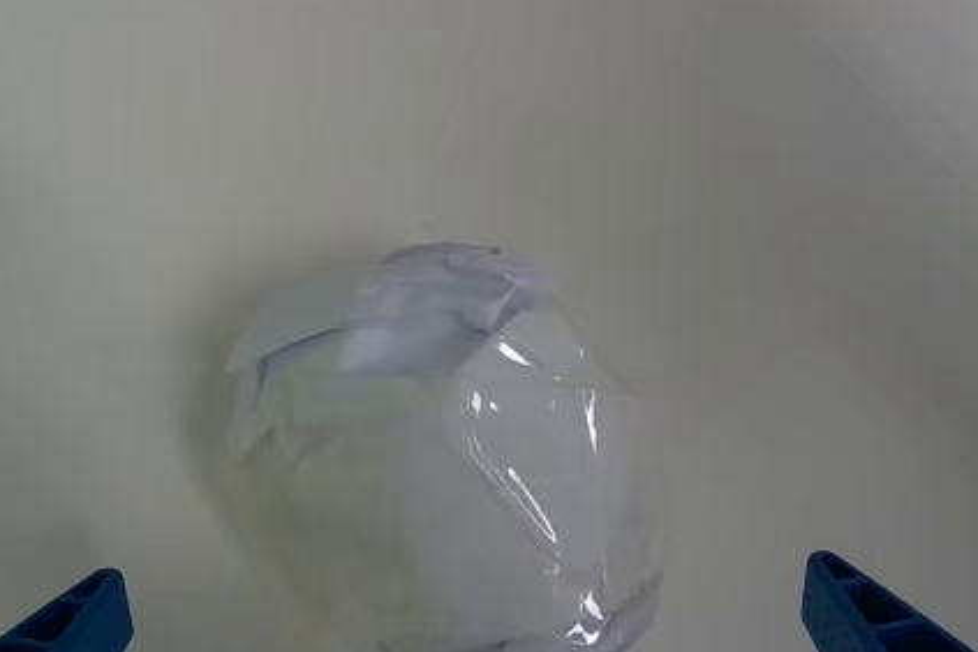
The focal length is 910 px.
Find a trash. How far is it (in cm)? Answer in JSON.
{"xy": [458, 512], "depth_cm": 12.4}
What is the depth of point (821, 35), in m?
0.253
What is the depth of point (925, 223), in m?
0.250
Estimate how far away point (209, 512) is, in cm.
17.6
